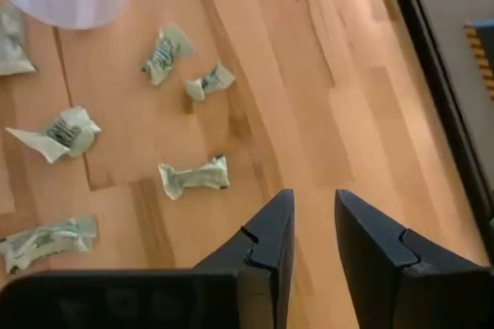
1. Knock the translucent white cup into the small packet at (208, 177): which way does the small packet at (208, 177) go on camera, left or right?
right
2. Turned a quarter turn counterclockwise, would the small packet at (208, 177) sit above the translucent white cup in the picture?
yes
